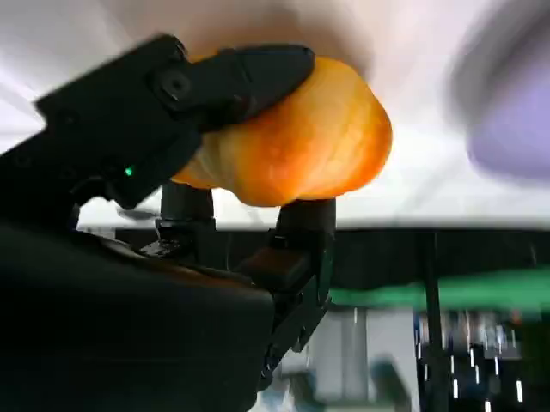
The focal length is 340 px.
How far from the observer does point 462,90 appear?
6.02 inches

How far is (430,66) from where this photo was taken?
0.453 feet

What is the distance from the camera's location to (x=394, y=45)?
0.127m

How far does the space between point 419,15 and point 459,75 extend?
43 millimetres

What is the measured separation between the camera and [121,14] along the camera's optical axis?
0.115 metres

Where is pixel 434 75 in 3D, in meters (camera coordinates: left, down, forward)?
(-0.069, -0.058, 0.144)

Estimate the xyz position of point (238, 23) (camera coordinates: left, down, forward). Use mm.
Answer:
(13, -66, 119)

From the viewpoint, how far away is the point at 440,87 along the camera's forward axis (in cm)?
15.1

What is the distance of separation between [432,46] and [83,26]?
0.426 ft

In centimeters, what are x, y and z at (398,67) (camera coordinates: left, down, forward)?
(-5.1, -5.9, 13.9)

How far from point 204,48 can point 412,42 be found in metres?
0.079

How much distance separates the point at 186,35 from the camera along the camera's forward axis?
0.125 m

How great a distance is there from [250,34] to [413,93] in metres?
0.081

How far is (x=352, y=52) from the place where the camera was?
132mm

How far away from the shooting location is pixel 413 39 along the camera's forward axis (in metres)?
0.124

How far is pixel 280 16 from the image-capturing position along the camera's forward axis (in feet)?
0.378
